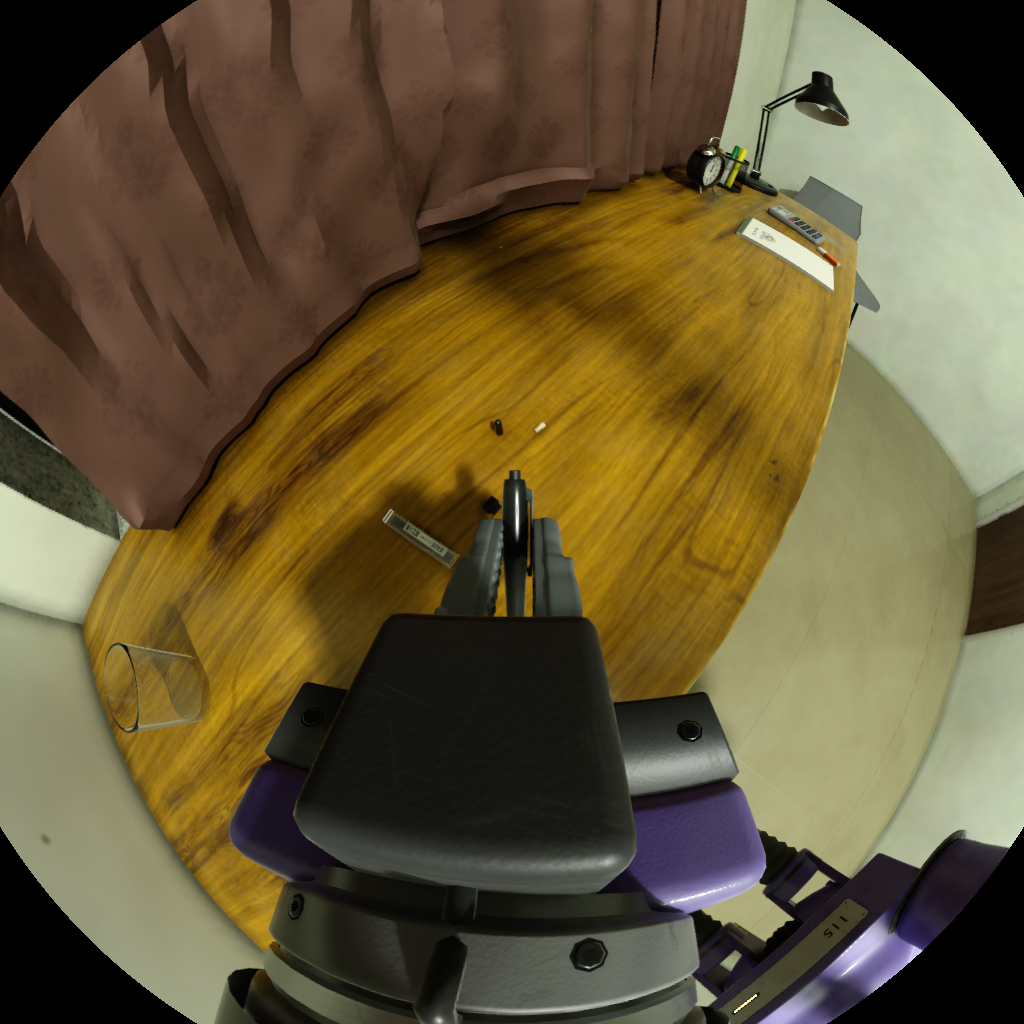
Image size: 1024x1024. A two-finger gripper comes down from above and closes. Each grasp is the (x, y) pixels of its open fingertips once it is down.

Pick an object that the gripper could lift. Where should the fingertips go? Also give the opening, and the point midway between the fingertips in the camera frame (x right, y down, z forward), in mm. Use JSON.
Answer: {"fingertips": [[152, 638], [168, 736]], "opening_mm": 87, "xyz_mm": [-303, 150, 177]}

